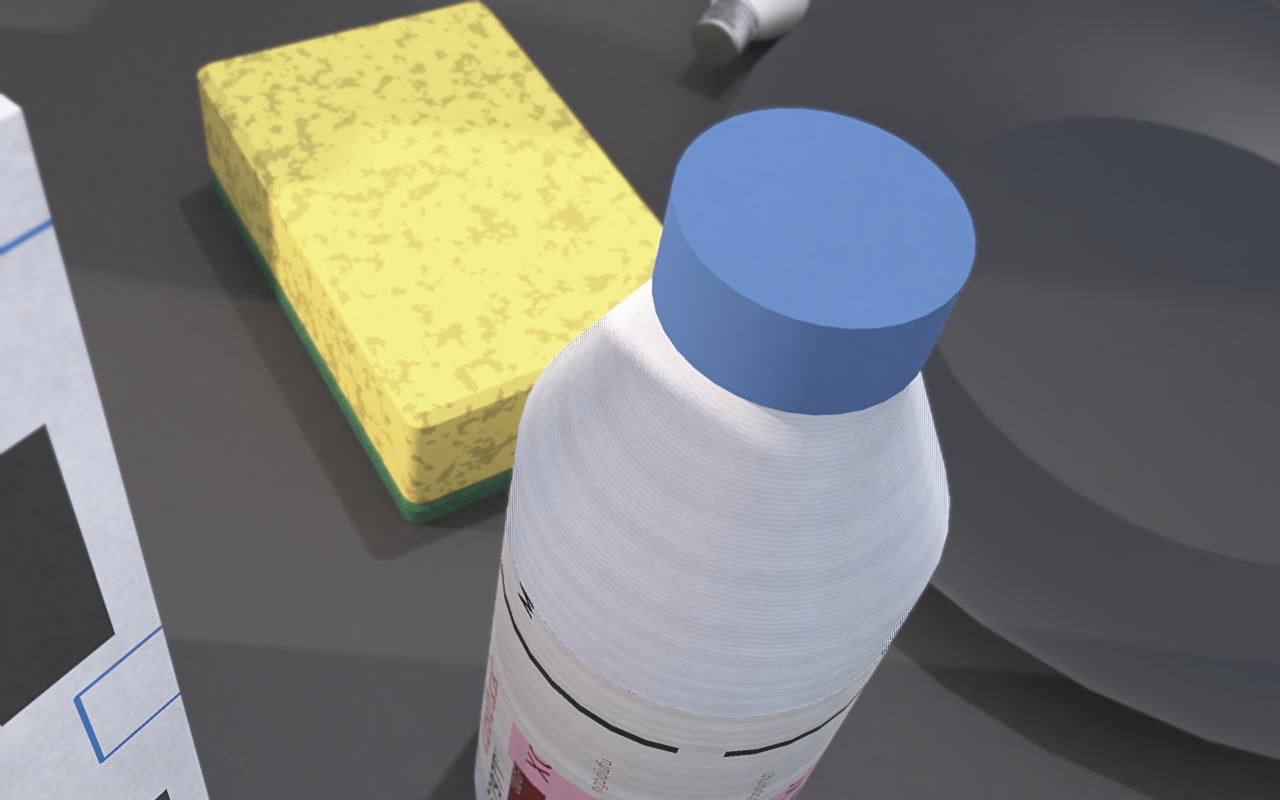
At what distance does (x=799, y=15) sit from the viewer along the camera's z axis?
0.365m

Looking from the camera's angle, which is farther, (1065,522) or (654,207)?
(654,207)

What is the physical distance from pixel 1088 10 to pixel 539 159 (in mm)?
191

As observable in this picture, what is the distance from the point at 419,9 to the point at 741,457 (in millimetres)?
261

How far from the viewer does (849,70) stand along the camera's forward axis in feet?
1.153

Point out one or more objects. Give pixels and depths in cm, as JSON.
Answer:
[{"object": "sponge", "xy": [424, 232], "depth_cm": 26.5}]

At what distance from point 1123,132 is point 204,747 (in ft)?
0.924

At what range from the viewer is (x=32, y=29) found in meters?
0.335

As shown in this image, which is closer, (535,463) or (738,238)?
(738,238)

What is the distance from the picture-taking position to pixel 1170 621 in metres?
0.262

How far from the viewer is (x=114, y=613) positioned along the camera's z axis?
0.395 feet

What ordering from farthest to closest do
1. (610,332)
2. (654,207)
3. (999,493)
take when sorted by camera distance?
(654,207) → (999,493) → (610,332)

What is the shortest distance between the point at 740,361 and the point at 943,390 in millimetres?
179

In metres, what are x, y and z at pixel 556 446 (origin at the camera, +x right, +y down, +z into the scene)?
(-0.009, 0.005, 0.152)

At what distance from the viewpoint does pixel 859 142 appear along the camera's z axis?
0.451 feet

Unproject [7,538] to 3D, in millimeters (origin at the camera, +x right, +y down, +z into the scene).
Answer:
(-48, 10, 101)

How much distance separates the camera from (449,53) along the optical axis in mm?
300

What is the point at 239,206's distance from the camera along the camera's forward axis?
294 mm
